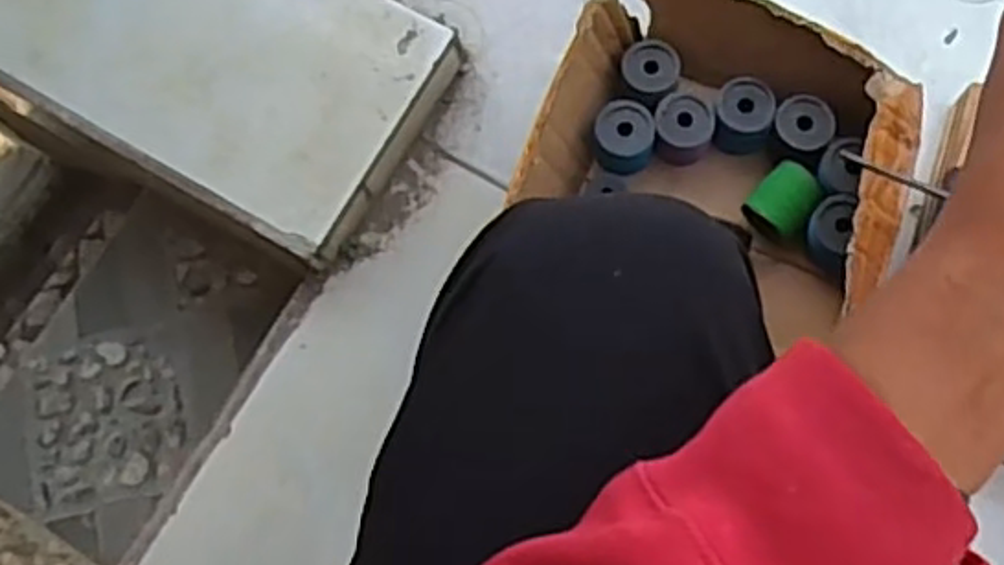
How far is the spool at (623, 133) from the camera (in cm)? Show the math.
Edge pixels: (623, 98), (623, 176)
Actual span ~ 5.9 cm
Span in the image = 176 - 98 = 78 px
Focal length ~ 1040 px
Distance = focal length * actual span / span in the image = 1040 * 5.9 / 78 = 78.7 cm
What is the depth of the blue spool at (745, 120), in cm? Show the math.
Edge pixels: (744, 77), (744, 154)
Actual span ~ 6.0 cm
Span in the image = 154 - 77 = 77 px
Distance = focal length * actual span / span in the image = 1040 * 6.0 / 77 = 81.0 cm
